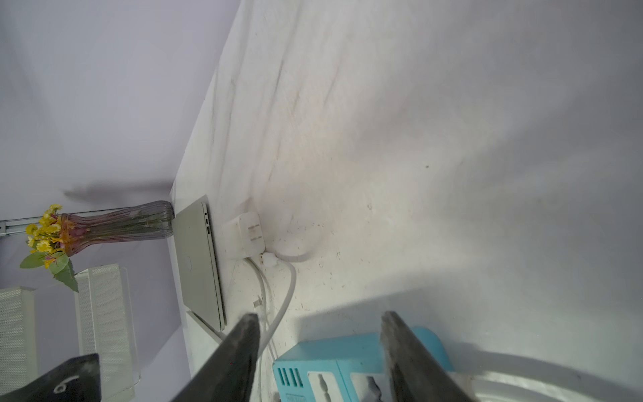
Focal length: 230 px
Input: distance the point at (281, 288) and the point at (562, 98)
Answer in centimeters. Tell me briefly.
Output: ~24.6 centimeters
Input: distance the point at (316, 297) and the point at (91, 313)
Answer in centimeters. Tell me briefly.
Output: ~69.9 centimeters
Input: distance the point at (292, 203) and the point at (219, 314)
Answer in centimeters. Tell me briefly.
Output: ~29.0 centimeters
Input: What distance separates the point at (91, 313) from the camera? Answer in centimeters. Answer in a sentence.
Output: It's roughly 56.5 centimeters from the lens.
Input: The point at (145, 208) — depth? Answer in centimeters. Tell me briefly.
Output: Depth: 62.7 centimeters.
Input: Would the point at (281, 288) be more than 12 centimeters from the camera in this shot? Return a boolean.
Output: true
